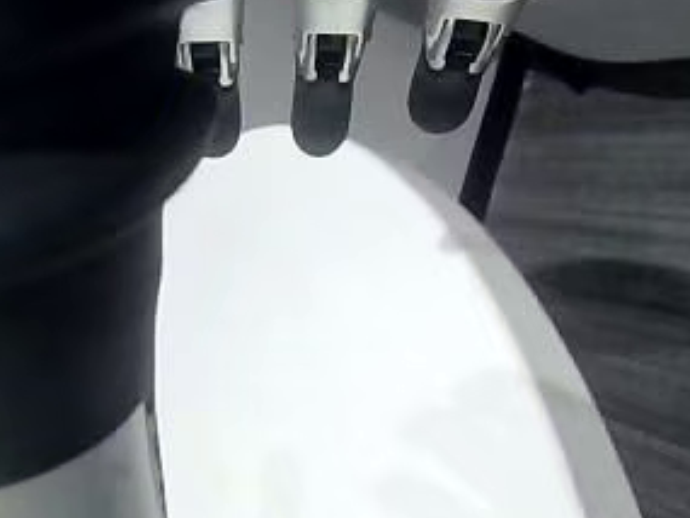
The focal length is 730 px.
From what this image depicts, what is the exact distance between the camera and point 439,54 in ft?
0.488

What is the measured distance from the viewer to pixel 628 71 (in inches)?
36.91

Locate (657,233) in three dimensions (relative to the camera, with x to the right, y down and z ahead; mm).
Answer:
(335, -29, 852)

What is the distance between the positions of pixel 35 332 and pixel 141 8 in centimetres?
2.3

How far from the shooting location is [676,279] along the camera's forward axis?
0.821m

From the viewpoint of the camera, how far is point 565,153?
3.234 ft

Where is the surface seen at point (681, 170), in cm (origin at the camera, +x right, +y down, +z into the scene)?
(35.7, -9.6, 84.5)

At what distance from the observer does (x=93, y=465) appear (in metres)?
0.055

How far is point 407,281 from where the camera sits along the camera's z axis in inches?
9.85

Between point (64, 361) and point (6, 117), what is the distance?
0.018 metres

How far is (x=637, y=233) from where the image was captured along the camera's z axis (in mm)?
869

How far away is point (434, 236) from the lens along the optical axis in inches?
9.70

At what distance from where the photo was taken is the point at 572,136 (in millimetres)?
981

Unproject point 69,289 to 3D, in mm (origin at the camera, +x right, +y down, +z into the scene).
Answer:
(-19, 2, 49)
